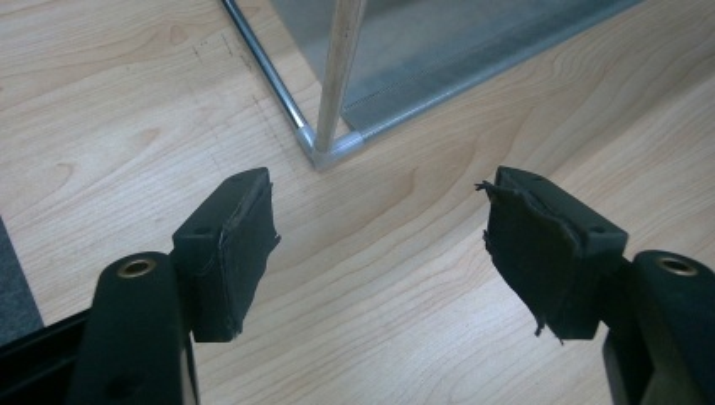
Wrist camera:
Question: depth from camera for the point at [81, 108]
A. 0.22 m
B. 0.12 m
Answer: A.

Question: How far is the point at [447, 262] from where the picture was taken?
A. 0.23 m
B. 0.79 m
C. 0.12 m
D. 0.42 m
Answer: A.

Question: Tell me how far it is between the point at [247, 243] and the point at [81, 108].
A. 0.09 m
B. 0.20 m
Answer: B.

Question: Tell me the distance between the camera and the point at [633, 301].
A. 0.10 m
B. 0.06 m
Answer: B.

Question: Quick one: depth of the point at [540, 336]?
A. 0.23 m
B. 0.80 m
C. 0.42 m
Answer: A.

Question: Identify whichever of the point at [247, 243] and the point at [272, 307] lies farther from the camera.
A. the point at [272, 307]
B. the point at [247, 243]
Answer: A.

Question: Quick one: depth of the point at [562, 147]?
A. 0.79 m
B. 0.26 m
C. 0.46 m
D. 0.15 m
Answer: B.

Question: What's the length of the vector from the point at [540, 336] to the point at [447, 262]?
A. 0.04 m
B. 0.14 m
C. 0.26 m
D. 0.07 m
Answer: D.

